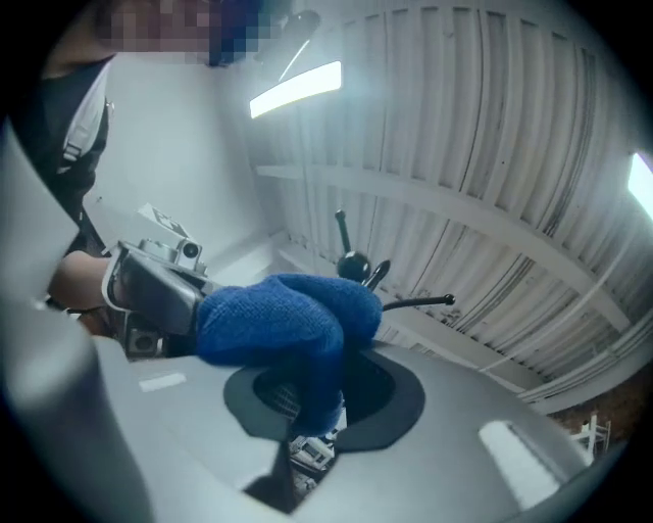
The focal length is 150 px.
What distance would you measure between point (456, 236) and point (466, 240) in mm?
103

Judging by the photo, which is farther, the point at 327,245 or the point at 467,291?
the point at 327,245

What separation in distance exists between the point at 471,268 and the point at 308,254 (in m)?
2.520

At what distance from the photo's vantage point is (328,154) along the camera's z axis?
160.3 centimetres

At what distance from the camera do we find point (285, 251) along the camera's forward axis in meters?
3.080

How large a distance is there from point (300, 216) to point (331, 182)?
48.56 inches

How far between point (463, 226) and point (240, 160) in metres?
3.006

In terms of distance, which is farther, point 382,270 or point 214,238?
point 214,238

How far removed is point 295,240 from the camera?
10.394 feet

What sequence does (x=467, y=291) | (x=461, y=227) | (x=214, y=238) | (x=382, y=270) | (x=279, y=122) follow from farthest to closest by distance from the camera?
1. (x=214, y=238)
2. (x=279, y=122)
3. (x=467, y=291)
4. (x=461, y=227)
5. (x=382, y=270)

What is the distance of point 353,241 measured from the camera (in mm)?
2120

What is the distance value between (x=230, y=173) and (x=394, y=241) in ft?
8.412

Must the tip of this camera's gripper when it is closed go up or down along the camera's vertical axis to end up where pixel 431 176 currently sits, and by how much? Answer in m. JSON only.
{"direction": "up", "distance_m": 0.761}

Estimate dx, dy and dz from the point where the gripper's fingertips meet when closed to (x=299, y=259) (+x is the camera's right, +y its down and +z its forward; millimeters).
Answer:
(-563, -40, 2758)

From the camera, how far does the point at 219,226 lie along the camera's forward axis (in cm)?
222.3

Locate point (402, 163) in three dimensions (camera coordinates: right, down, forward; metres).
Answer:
(0.653, -0.857, 1.183)

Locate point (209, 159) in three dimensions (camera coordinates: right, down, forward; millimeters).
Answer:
(-1719, -1423, 1645)

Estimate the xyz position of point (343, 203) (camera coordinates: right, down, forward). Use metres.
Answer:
(0.171, -0.702, 1.881)

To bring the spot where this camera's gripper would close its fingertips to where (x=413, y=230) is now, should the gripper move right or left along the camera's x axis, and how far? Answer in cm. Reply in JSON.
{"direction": "right", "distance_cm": 87.5}

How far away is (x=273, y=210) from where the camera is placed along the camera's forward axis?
9.314ft

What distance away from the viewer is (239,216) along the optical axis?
2404mm

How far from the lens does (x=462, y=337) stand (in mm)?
1555

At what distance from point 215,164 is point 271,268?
7.460ft

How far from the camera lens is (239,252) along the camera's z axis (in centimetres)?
269.6

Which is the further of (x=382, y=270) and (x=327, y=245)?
(x=327, y=245)

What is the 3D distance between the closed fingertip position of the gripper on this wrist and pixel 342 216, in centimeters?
24.6

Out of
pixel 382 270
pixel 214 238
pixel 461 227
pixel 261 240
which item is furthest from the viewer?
pixel 261 240
